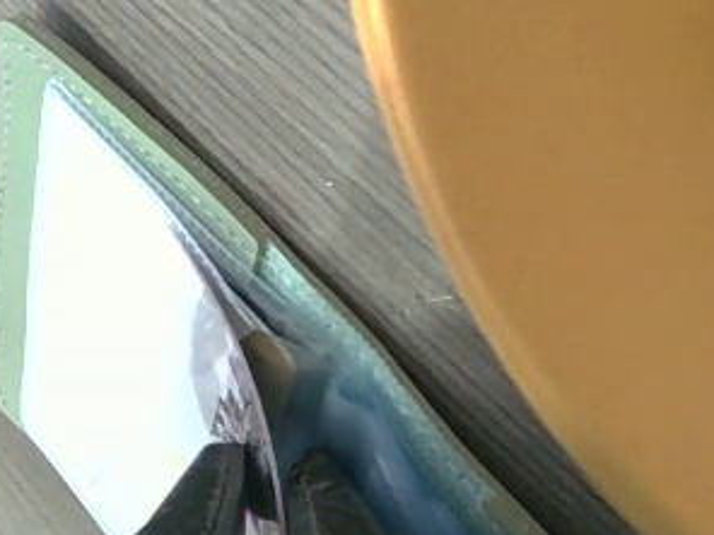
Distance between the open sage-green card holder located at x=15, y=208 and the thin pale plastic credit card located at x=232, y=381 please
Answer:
about 2.4 in
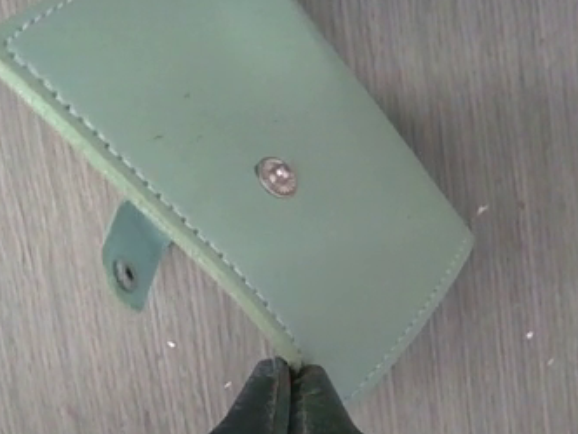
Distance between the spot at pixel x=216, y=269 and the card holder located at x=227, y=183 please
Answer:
about 0.7 in
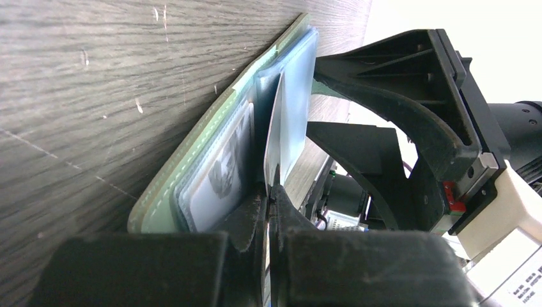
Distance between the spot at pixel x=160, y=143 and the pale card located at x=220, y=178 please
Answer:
about 1.1 in
